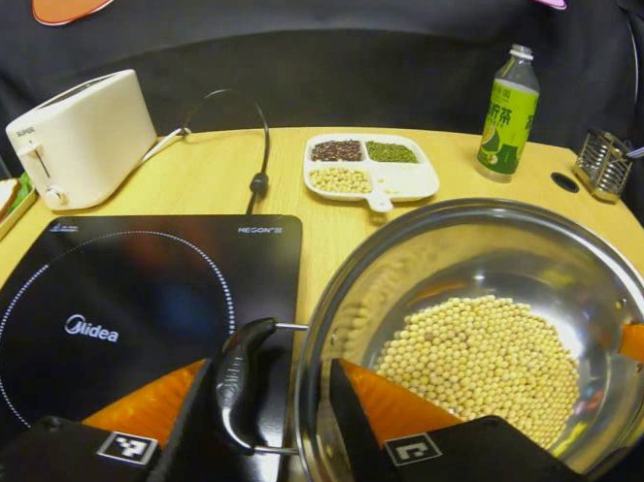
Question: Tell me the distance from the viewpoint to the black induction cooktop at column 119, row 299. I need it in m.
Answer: 0.174m.

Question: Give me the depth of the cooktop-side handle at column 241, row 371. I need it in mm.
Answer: 123mm.

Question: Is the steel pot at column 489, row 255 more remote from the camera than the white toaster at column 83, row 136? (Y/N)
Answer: N.

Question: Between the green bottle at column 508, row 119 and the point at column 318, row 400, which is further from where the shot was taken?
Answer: The green bottle at column 508, row 119.

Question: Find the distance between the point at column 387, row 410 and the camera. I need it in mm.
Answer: 96mm.

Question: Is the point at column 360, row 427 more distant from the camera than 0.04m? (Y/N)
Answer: Y.

